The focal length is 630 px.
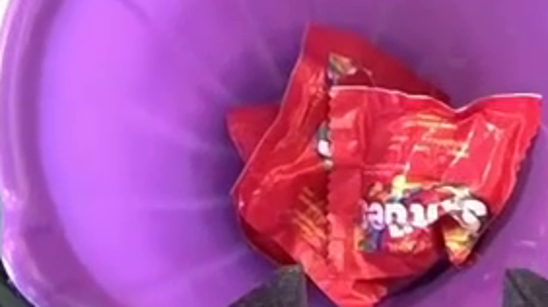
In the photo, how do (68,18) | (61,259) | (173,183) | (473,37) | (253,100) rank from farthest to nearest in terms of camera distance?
1. (253,100)
2. (173,183)
3. (473,37)
4. (68,18)
5. (61,259)

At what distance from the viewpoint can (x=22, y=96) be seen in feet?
0.558

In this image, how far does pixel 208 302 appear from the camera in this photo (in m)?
0.209

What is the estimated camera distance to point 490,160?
0.656ft

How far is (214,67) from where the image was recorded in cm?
26.1

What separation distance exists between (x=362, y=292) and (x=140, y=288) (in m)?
0.086

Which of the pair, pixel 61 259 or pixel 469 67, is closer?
pixel 61 259

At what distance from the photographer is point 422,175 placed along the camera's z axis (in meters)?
0.211

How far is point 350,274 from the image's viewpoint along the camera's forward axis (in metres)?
0.230

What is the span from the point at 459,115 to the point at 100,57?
116 millimetres

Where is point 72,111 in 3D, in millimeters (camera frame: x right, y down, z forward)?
(-56, -12, 188)

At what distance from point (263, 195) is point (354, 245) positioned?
3.9 centimetres

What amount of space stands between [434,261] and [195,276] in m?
0.084

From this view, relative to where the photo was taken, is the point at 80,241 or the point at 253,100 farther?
the point at 253,100

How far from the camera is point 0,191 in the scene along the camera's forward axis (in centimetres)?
16.2

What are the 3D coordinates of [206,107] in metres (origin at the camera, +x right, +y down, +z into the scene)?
(-0.027, -0.019, 0.271)

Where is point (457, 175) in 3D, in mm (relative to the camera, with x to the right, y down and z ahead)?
(62, 7, 205)

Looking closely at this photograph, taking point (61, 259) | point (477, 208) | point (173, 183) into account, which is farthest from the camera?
point (173, 183)

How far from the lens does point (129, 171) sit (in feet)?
0.722

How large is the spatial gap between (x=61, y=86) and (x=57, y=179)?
0.087 ft

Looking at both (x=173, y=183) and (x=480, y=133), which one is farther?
(x=173, y=183)

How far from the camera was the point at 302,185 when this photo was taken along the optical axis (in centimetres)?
23.8

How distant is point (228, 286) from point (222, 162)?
68 millimetres
